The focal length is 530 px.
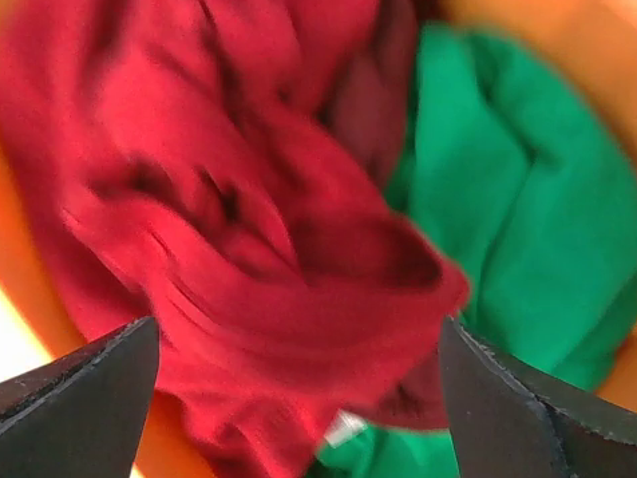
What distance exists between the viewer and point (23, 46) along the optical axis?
289mm

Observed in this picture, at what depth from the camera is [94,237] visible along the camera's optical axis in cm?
22.4

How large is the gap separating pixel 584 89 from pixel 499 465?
20.8cm

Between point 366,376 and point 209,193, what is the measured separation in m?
0.092

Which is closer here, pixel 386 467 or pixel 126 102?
pixel 126 102

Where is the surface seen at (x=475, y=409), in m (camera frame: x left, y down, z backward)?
(-0.034, 0.037, -0.113)

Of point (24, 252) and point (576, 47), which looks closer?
point (576, 47)

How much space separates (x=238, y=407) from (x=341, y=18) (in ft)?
0.568

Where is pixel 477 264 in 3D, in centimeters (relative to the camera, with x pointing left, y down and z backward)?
(-7.3, 1.2, -24.1)

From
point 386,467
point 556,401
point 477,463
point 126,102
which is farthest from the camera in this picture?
point 386,467

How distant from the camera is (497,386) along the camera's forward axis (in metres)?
0.099

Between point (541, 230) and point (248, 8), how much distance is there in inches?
5.99

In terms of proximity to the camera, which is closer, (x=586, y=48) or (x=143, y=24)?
(x=143, y=24)

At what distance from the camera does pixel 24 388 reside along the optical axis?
3.63 inches

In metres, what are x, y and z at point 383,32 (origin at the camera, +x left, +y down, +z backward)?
(-0.030, -0.094, -0.246)

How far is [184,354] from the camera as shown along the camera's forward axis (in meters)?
0.207

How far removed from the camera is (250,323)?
0.647 feet

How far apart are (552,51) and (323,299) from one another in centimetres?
16.3

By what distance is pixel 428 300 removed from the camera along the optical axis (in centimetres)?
19.7

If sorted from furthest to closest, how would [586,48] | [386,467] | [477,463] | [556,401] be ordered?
[386,467]
[586,48]
[477,463]
[556,401]

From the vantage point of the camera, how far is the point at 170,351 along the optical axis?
20.9 cm

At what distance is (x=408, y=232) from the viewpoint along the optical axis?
0.675 feet

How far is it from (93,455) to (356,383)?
4.45 inches
